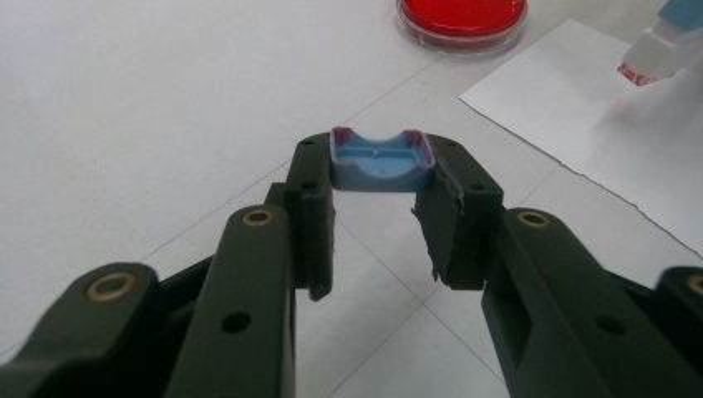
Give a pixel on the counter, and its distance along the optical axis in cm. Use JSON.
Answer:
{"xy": [164, 106], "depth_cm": 20.3}

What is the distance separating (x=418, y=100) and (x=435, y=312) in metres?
0.12

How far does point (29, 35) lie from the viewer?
0.25 meters

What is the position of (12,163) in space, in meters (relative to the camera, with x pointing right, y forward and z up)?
(-0.175, 0.184, 0.019)

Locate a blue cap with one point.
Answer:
(382, 158)

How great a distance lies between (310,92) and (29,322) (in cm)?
16.3

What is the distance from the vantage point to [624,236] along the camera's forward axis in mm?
148

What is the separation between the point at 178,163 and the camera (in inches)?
7.09

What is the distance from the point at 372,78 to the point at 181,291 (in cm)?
17.0

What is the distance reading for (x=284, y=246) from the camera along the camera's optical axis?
68mm

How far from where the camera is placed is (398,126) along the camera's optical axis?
18.7cm

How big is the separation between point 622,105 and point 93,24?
0.34 metres

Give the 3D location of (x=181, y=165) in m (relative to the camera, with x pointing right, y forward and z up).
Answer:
(-0.085, 0.179, 0.017)

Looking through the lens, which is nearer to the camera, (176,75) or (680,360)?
(680,360)

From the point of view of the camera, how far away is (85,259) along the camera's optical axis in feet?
0.50

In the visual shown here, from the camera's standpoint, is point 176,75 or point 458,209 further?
point 176,75

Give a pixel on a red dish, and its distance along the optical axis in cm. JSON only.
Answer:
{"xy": [460, 19], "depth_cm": 21.3}

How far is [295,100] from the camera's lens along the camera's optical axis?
20.1 cm

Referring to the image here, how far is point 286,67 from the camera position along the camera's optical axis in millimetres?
217

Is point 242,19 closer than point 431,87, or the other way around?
point 431,87
